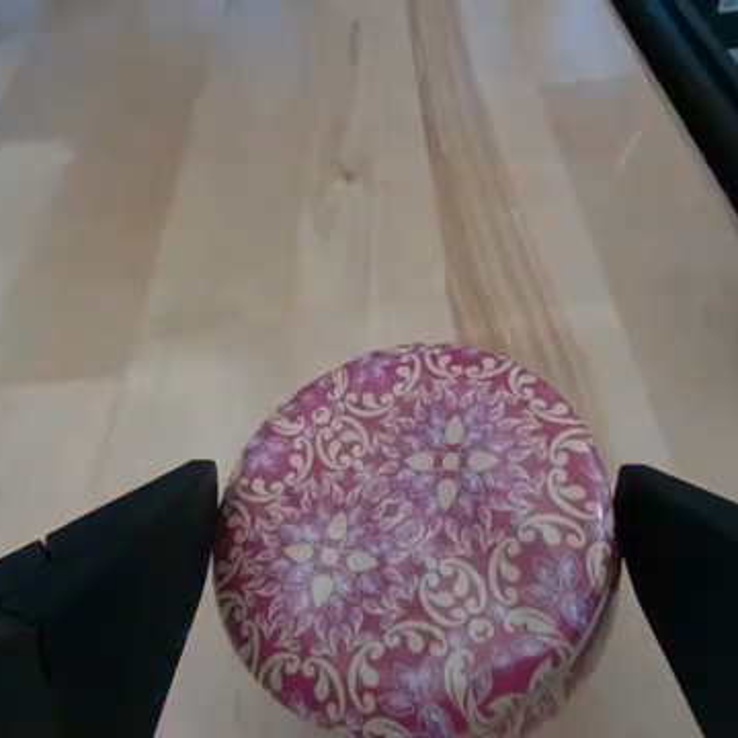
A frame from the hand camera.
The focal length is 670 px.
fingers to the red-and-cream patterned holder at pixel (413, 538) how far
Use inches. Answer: Approx. 0.6 inches
